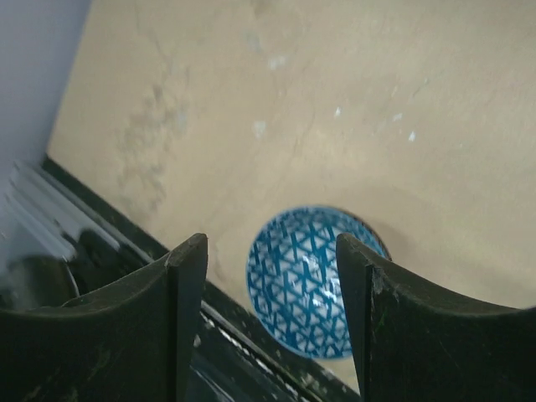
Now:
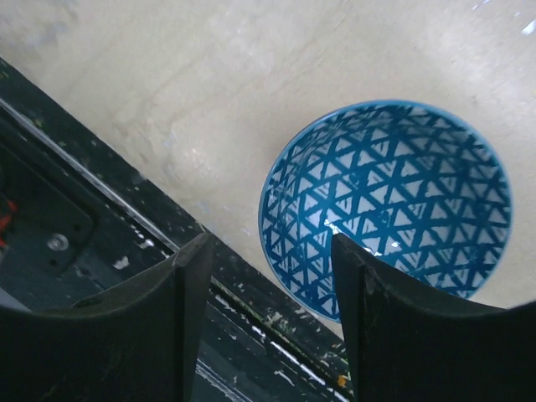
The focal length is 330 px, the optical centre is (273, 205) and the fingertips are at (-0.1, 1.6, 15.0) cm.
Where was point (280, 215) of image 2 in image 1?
[265, 286]
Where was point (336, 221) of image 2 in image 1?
[313, 288]
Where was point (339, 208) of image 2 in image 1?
[314, 278]
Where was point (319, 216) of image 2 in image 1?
[301, 286]
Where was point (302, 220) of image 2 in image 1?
[288, 289]
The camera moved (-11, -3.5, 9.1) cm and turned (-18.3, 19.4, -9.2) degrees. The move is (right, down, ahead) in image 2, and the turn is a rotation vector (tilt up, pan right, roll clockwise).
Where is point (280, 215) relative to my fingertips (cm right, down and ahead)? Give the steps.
In image 1: (265, 286)
Lens distortion: small
Without the rotation = (265, 286) rotated by (18.3, -19.4, 9.2) degrees = (144, 168)
Parallax in x = 144 - 280 = -136 px
Pixels from centre = 144 - 273 = -129 px
Depth = (focal length × move right - pixels from centre × move ahead) / parallax = (330 × (-11) - (-129) × 9.1) / (-136) = (-3630 - (-1173.9)) / (-136) = -2456.1 / (-136) = 18.1 cm
Right of the camera = (x - centre x) × depth / focal length = (280 - 273) × 18.1 / 330 = 0.4 cm
Down from the camera = (y - centre y) × depth / focal length = (215 - 205) × 18.1 / 330 = 0.5 cm
From the fingertips = (right, down, depth) - fingertips = (0.4, 0.5, 18.1) - (-0.1, 1.6, 15.0) = (0.5, -1.1, 3.1) cm
Between the fingers? no
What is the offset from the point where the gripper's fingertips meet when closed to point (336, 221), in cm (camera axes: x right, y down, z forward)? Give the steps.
In image 1: (313, 288)
Lens distortion: small
Without the rotation = (313, 288) rotated by (18.3, -19.4, 9.2) degrees = (195, 177)
Parallax in x = 195 - 336 = -141 px
Pixels from centre = 195 - 273 = -78 px
Depth = (focal length × move right - pixels from centre × move ahead) / parallax = (330 × (-11) - (-78) × 9.1) / (-141) = (-3630 - (-709.8)) / (-141) = -2920.2 / (-141) = 20.7 cm
Right of the camera = (x - centre x) × depth / focal length = (336 - 273) × 20.7 / 330 = 4.0 cm
Down from the camera = (y - centre y) × depth / focal length = (221 - 205) × 20.7 / 330 = 1.0 cm
From the fingertips = (right, down, depth) - fingertips = (4.0, 1.0, 20.7) - (-0.1, 1.6, 15.0) = (4.1, -0.6, 5.7) cm
Between the fingers? no
